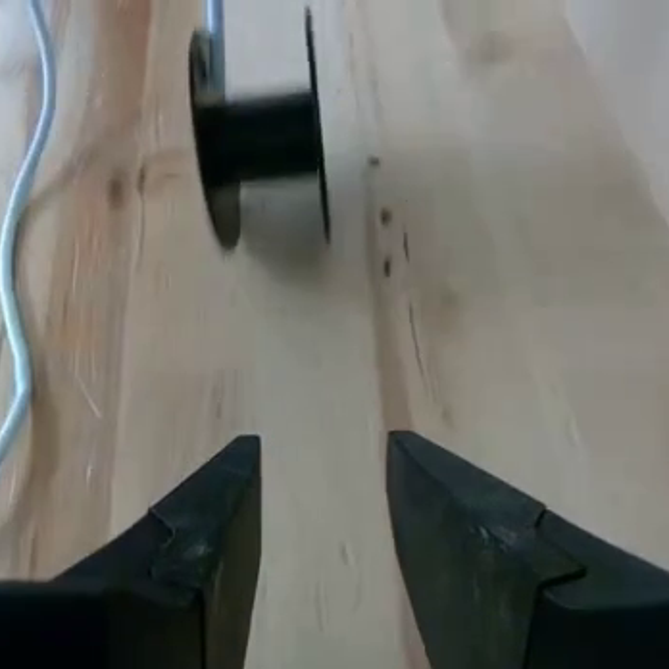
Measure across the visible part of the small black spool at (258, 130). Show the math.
Real size ≈ 3.8 cm
Opposite edges: (197, 137), (319, 125)
Size in pixels = sqrt((319 - 197)^2 + (137 - 125)^2) = 123 px
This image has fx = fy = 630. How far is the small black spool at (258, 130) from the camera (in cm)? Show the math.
Depth = focal length * real size / size in pixels = 630 * 3.8 / 123 = 19.5 cm
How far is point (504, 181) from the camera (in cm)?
21.3
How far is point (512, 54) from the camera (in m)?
0.245
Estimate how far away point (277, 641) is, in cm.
15.3
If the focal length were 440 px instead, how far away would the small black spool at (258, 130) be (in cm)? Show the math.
Depth = focal length * real size / size in pixels = 440 * 3.8 / 123 = 13.6 cm
